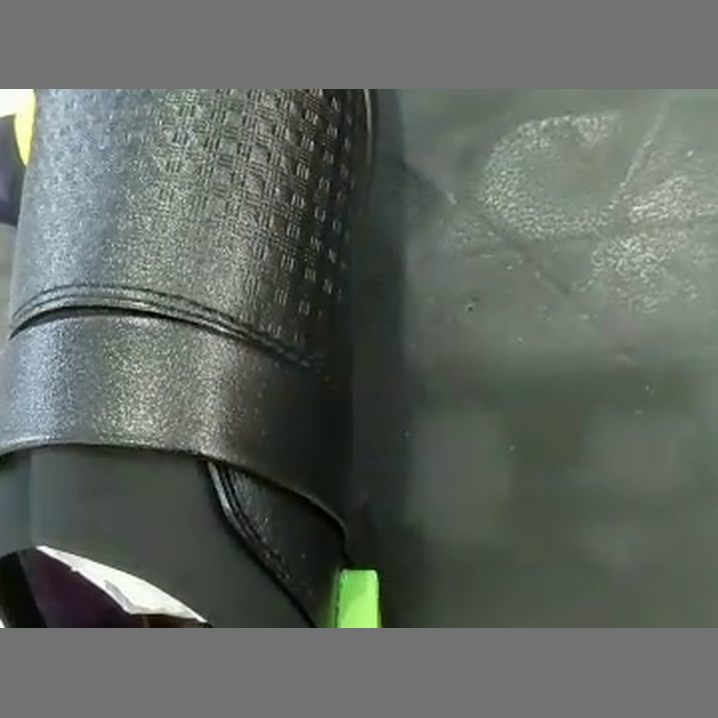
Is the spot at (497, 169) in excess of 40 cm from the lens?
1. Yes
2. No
2
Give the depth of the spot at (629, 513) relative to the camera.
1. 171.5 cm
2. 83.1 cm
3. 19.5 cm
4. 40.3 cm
3
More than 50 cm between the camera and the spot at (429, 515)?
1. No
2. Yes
1
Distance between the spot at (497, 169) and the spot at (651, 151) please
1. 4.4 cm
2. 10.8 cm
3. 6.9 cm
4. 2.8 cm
1
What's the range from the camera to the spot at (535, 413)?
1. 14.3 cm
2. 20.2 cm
2
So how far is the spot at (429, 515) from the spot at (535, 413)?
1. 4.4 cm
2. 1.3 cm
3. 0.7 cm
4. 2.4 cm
1
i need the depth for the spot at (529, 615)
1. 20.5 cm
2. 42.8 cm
1
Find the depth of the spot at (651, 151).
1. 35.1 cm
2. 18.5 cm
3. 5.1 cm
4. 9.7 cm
2
